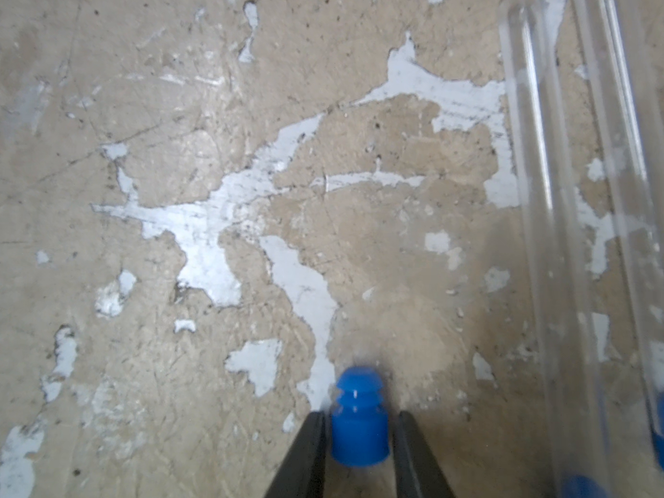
point 238,329 distance to camera: 10 centimeters
real distance the blue stopper seen at 359,430 to point 158,462: 6 centimeters
point 141,167–point 238,329 distance: 5 centimeters
point 141,167 depth value: 10 centimeters
